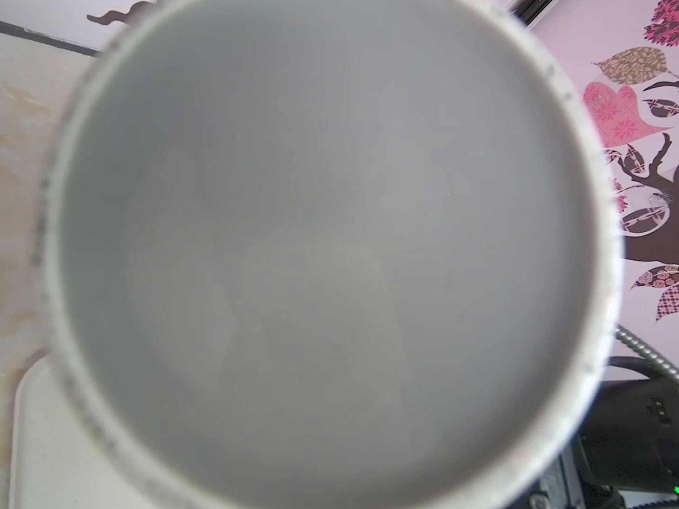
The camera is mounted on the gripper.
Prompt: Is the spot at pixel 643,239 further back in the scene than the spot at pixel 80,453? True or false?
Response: true

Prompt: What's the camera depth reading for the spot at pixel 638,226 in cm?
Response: The spot at pixel 638,226 sits about 56.4 cm away.

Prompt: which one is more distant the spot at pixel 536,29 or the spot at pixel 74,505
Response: The spot at pixel 536,29 is the farther one.

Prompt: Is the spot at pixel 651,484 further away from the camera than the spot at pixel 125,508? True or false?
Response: false

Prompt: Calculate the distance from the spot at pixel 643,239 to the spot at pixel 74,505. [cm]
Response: Straight line: 84.5 cm.

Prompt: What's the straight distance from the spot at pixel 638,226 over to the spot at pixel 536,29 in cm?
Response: I'd say 43.5 cm.

